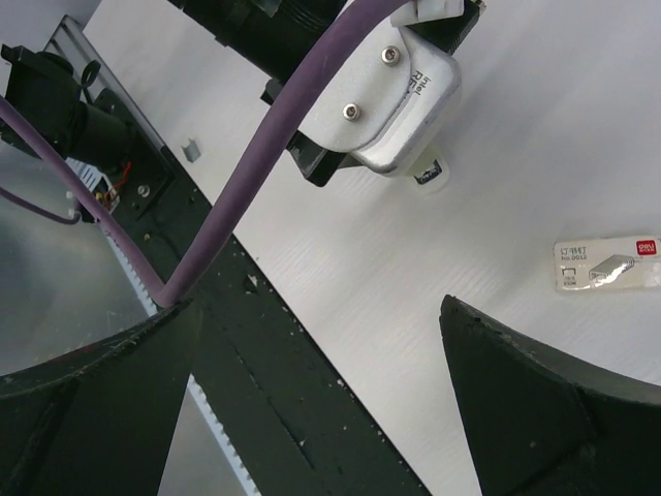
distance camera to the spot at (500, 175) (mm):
282
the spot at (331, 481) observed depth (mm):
301
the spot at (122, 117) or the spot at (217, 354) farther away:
spot at (122, 117)
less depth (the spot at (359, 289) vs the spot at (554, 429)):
spot at (554, 429)
